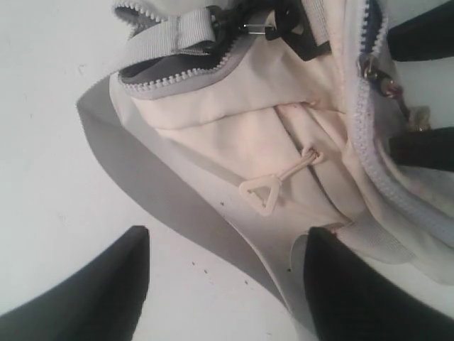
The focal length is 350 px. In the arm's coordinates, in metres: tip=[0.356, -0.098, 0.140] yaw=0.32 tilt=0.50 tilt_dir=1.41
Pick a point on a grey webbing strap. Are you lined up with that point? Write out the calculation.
Grey webbing strap: at (156, 185)
Where the gripper would land: (180, 214)
Error right in the image ≈ -0.017 m
Error up in the image ≈ 0.021 m
Image right, in the arm's axes = (cos(yaw), sin(yaw)) = (cos(0.32), sin(0.32)) = (0.949, 0.315)
Image up, in the arm's axes = (-sin(yaw), cos(yaw)) = (-0.315, 0.949)
Move = error right · image right + error up · image up = -0.017 · (0.949, 0.315) + 0.021 · (-0.315, 0.949) = (-0.023, 0.015) m
Goal = tip + move = (0.356, -0.098) + (-0.023, 0.015) = (0.333, -0.083) m
Distance to move = √((-0.023)² + 0.015²) = 0.027 m
Lined up (within 0.02 m)? 0.027 ≥ 0.02, so no
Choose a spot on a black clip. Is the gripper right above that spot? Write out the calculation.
Black clip: at (284, 28)
Where the gripper would land: (180, 214)
Error right in the image ≈ 0.046 m
Error up in the image ≈ 0.107 m
Image right, in the arm's axes = (cos(yaw), sin(yaw)) = (cos(0.32), sin(0.32)) = (0.949, 0.315)
Image up, in the arm's axes = (-sin(yaw), cos(yaw)) = (-0.315, 0.949)
Move = error right · image right + error up · image up = 0.046 · (0.949, 0.315) + 0.107 · (-0.315, 0.949) = (0.010, 0.116) m
Goal = tip + move = (0.356, -0.098) + (0.010, 0.116) = (0.366, 0.018) m
Distance to move = √(0.010² + 0.116²) = 0.116 m
Lined up (within 0.02 m)? 0.116 ≥ 0.02, so no
